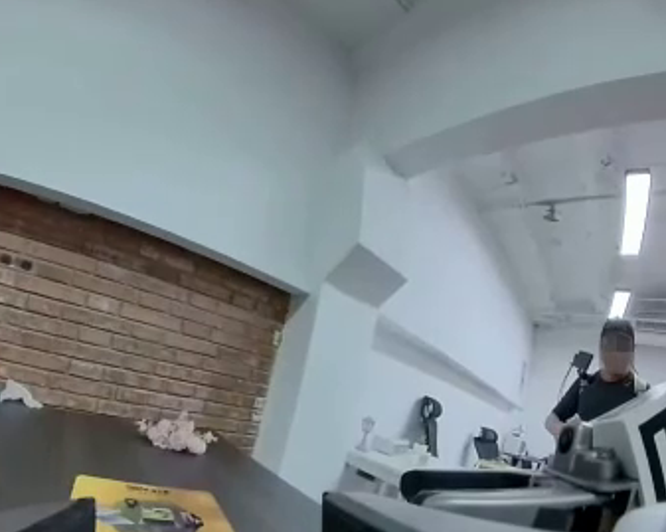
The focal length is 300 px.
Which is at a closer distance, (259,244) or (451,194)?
(259,244)

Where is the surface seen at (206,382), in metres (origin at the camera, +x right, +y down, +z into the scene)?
(-0.476, 0.444, 1.021)

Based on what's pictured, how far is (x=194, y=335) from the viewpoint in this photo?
3.351 feet

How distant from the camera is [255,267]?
1.14 meters

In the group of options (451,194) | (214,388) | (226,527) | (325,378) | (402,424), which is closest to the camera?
(226,527)

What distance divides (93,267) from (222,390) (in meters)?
0.69

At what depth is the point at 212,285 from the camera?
1122 mm

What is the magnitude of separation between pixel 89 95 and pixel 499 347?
4359 mm

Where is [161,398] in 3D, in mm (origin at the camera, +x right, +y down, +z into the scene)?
(-600, 460, 867)

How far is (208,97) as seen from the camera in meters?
1.11

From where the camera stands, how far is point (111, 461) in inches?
16.68

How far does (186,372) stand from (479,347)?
296.6 cm

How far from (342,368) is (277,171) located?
91.6 centimetres

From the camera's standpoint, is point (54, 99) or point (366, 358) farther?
point (366, 358)

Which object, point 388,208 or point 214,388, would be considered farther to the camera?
point 388,208

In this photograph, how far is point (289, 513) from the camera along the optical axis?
50.4cm

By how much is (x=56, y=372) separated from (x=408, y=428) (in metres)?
2.35

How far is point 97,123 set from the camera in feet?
2.53

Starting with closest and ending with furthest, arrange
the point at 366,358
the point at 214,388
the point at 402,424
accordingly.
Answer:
the point at 214,388
the point at 366,358
the point at 402,424

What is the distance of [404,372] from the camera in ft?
7.10

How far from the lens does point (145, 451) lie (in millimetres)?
548

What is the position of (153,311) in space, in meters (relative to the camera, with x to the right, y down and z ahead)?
(-0.623, 0.136, 0.917)

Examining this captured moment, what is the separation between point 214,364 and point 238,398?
19.3 cm
